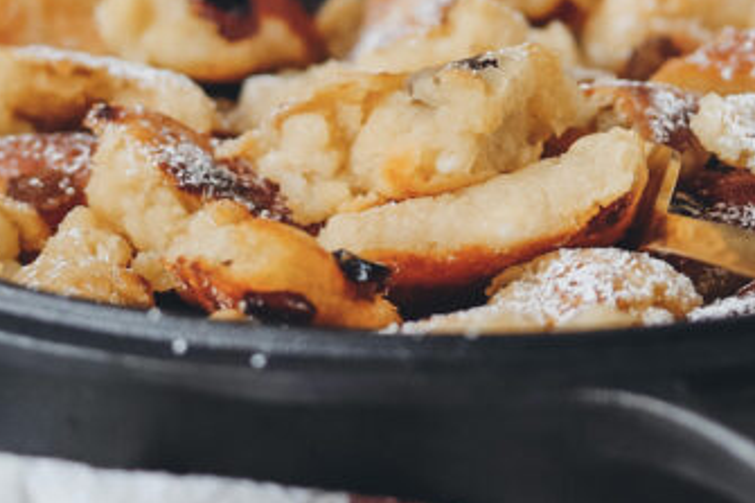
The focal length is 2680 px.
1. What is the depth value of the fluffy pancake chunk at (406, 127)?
18.5 inches
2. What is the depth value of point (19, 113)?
20.9 inches
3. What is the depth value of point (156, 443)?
16.7 inches
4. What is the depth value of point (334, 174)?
18.8 inches
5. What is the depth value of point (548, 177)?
18.0 inches
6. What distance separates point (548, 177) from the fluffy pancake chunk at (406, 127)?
1.1 inches
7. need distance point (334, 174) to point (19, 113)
3.3 inches
